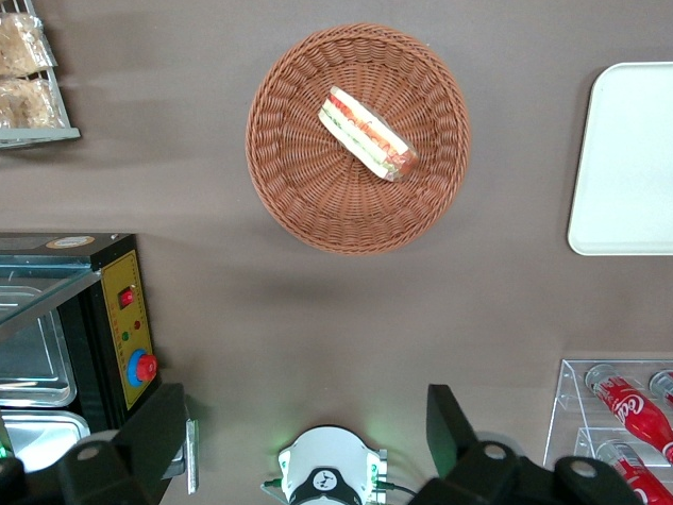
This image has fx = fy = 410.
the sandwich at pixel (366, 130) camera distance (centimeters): 49.2
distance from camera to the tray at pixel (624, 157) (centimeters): 57.8
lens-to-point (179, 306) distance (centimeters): 68.8
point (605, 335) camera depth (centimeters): 66.3
